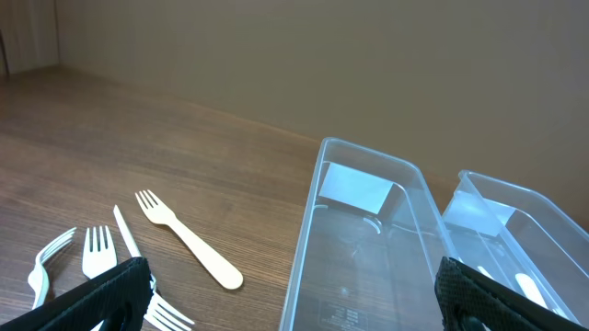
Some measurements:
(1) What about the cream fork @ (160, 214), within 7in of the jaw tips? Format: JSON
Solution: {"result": false}
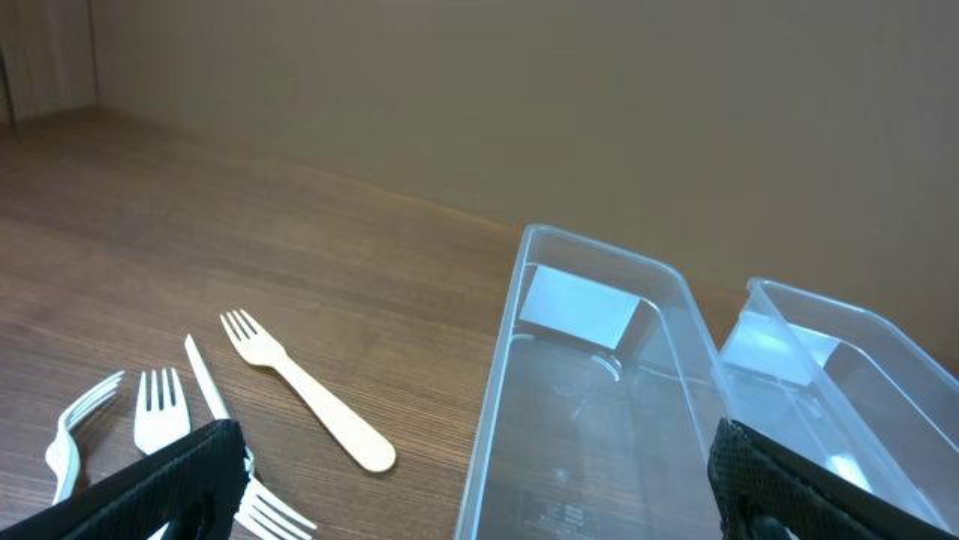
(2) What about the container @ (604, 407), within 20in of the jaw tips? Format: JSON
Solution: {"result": true}
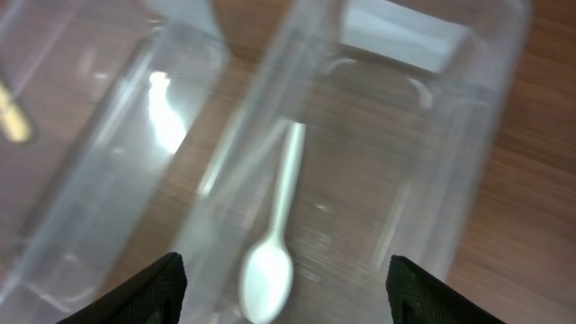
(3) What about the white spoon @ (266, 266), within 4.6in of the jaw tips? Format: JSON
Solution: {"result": false}
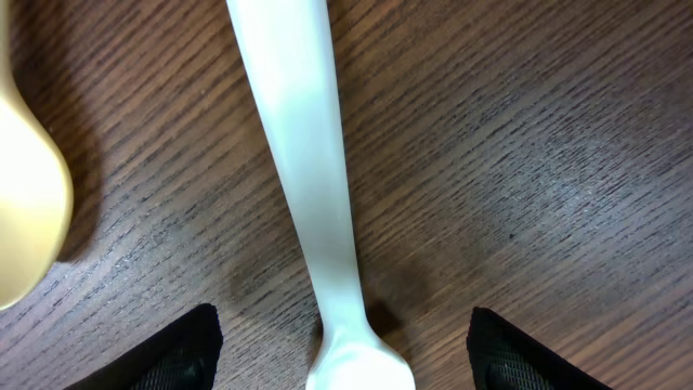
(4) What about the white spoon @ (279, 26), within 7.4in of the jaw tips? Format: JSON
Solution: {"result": true}
